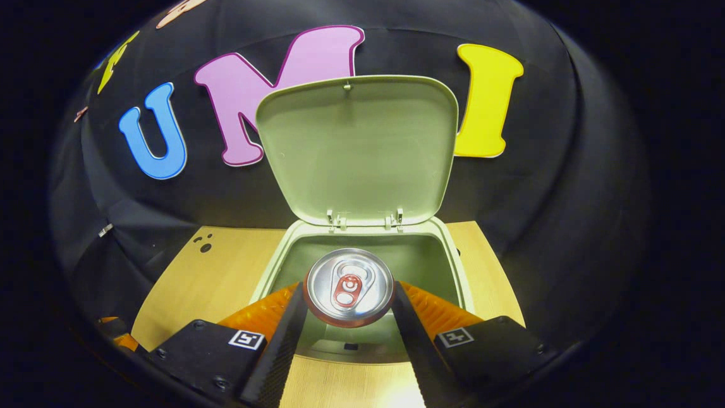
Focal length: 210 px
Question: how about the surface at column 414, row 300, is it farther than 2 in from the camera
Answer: yes

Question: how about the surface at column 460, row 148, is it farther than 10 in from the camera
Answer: yes

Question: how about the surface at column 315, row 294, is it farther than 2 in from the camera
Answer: yes

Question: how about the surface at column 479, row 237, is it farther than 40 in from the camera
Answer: no

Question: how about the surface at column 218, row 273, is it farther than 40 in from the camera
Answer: no

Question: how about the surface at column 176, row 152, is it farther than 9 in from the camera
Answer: yes

